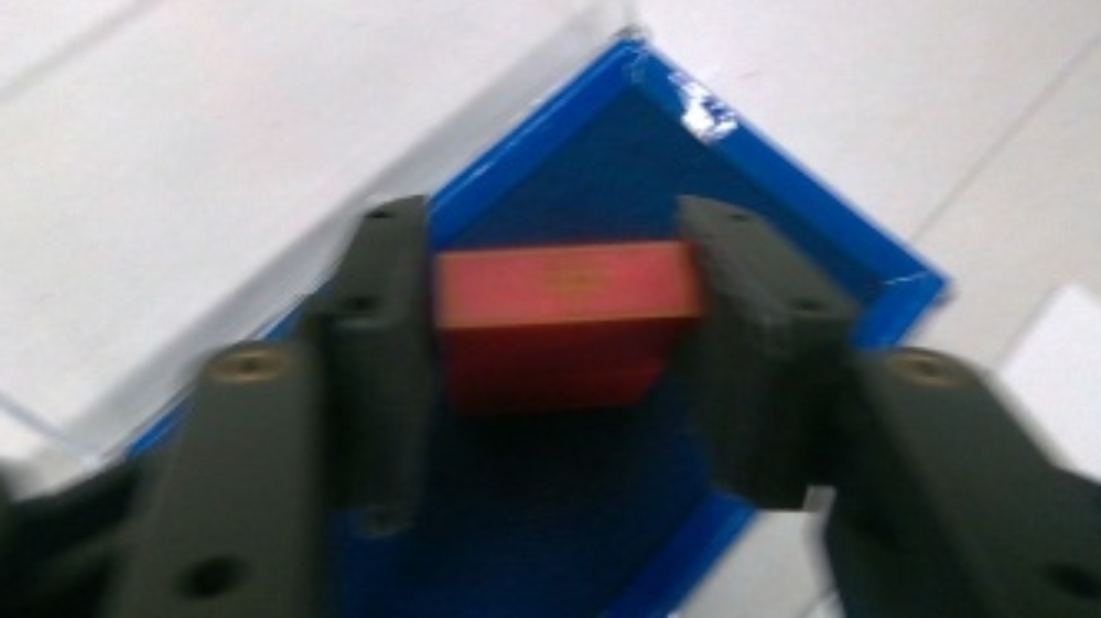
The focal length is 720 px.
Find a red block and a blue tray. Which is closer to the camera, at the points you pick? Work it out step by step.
Red block: at (563, 325), depth ≈ 9.5 cm
Blue tray: at (861, 266), depth ≈ 13.9 cm
Comparison: 9.5 < 13.9
Answer: red block
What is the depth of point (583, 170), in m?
0.14
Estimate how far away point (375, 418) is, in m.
0.08
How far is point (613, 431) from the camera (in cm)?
12.6
